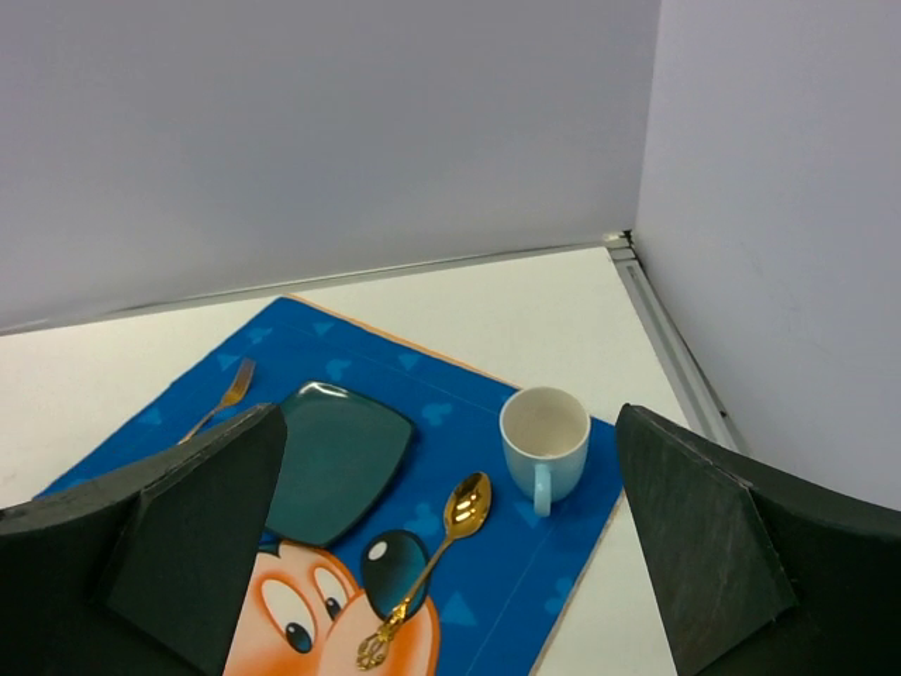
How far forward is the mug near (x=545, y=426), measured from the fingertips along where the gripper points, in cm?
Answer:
21.6 cm
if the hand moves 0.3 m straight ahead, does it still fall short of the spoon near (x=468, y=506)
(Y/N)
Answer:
N
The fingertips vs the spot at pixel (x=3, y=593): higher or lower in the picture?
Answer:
higher
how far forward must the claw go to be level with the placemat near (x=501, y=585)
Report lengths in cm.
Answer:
7.7 cm
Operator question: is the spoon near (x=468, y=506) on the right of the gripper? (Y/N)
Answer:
Y
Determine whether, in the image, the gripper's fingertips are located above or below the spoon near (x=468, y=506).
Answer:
above
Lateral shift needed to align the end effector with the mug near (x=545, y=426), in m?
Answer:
0.098 m right
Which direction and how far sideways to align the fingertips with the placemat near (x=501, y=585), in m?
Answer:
0.050 m right
